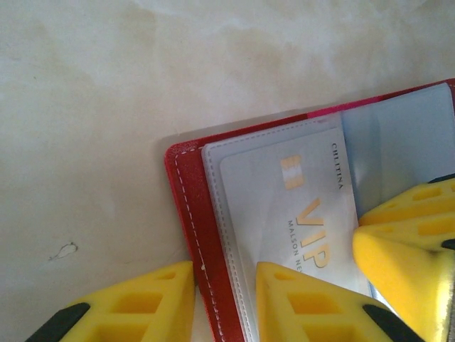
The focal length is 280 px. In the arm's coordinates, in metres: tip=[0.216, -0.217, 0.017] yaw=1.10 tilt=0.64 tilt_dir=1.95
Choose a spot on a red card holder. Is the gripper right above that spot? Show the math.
Red card holder: at (186, 206)
Spot straight below the gripper: (225, 275)
Offset right in the picture ~ -0.013 m
Offset up in the picture ~ 0.024 m
Picture right, in the arm's axes = (cos(yaw), sin(yaw)) = (cos(1.10), sin(1.10)) = (0.454, 0.891)
Picture up, in the arm's axes = (-sin(yaw), cos(yaw)) = (-0.891, 0.454)
Move = offset right * picture right + offset up * picture up = -0.013 * (0.454, 0.891) + 0.024 * (-0.891, 0.454) = (-0.027, -0.001) m
Goal = tip + move = (0.216, -0.217) + (-0.027, -0.001) = (0.189, -0.218) m
Length of the move = sqrt((-0.027)**2 + (-0.001)**2) = 0.027 m
Lined up (within 0.02 m)? 0.027 >= 0.02, so no
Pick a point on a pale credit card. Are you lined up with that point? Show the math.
Pale credit card: at (284, 206)
Spot straight below the gripper: (225, 275)
Offset right in the picture ~ 0.021 m
Offset up in the picture ~ 0.023 m
Picture right, in the arm's axes = (cos(yaw), sin(yaw)) = (cos(1.10), sin(1.10)) = (0.454, 0.891)
Picture up, in the arm's axes = (-sin(yaw), cos(yaw)) = (-0.891, 0.454)
Move = offset right * picture right + offset up * picture up = 0.021 * (0.454, 0.891) + 0.023 * (-0.891, 0.454) = (-0.011, 0.029) m
Goal = tip + move = (0.216, -0.217) + (-0.011, 0.029) = (0.205, -0.188) m
Length of the move = sqrt((-0.011)**2 + 0.029**2) = 0.031 m
Lined up (within 0.02 m)? 0.031 >= 0.02, so no
